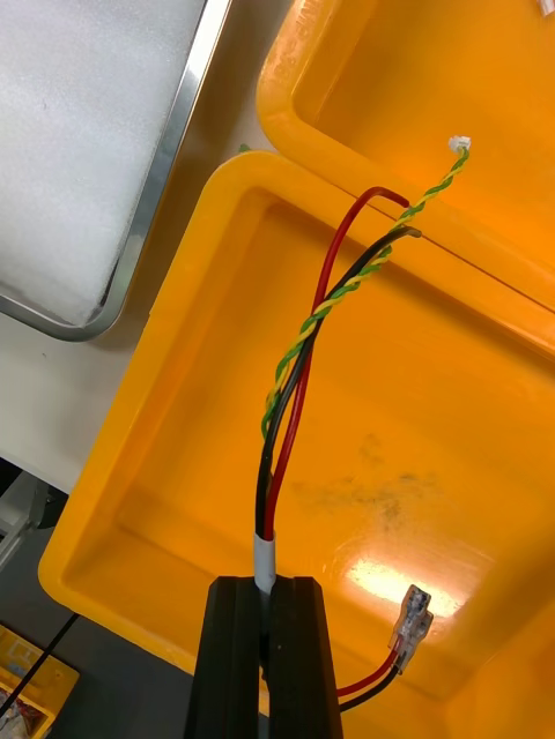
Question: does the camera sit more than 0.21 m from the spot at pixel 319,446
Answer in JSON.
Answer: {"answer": true}

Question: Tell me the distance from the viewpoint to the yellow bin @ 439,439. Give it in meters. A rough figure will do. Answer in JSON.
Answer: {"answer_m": 0.29}

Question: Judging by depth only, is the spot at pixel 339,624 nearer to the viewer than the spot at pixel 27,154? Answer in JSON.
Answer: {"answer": false}

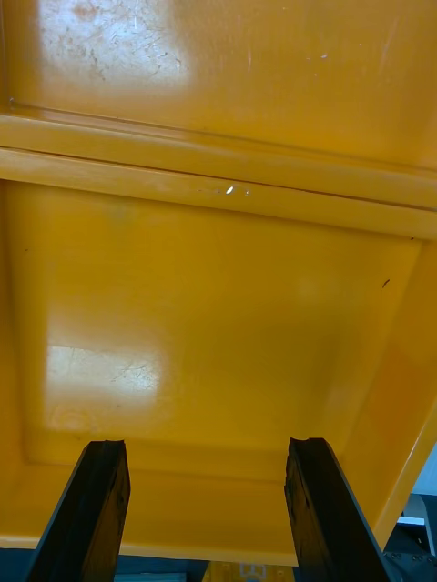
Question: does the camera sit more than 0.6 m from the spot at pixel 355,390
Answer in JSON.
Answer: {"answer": false}

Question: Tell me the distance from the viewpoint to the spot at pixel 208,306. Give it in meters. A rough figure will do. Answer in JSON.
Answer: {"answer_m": 0.28}

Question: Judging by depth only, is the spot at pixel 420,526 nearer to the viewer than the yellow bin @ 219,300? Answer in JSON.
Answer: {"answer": false}

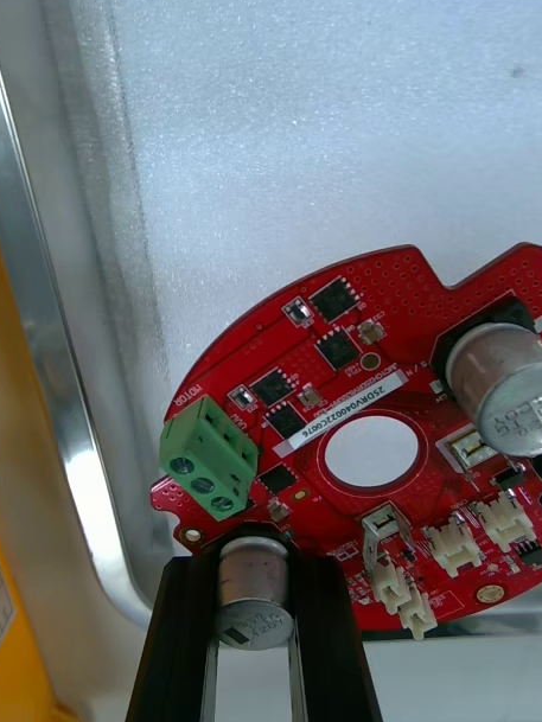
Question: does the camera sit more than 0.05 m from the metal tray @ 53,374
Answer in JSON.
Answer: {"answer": true}

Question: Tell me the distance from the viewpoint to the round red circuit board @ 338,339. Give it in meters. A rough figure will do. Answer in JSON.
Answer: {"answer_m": 0.09}

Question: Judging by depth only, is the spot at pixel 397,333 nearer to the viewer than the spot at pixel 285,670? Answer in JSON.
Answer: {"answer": true}

